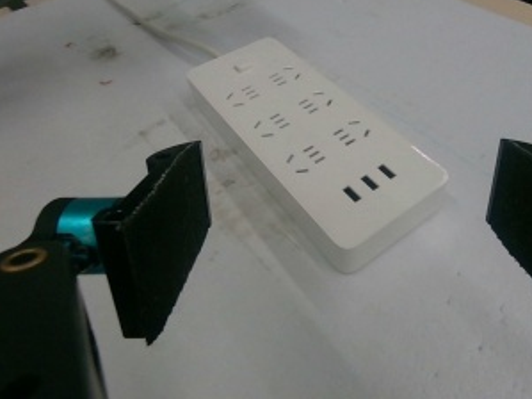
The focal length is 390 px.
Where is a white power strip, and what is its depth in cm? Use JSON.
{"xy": [315, 141], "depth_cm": 26.0}
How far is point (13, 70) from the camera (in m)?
0.391
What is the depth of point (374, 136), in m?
0.259
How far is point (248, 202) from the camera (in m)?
0.268
